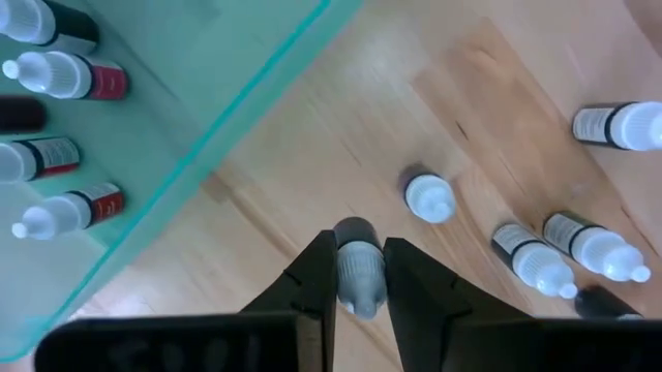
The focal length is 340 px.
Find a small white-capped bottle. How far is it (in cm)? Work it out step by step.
Position in the image: (622, 125)
Edges: (617, 104), (617, 148)
Size in the image = 148 - 104 = 44 px
Real size: about 1.7 cm
Distance = focal length * real size / size in the image = 340 * 1.7 / 44 = 13.1 cm
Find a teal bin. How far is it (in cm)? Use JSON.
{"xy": [212, 55], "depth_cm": 15.5}
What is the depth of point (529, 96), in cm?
15.1
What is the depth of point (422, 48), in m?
0.15
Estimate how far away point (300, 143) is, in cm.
16.2
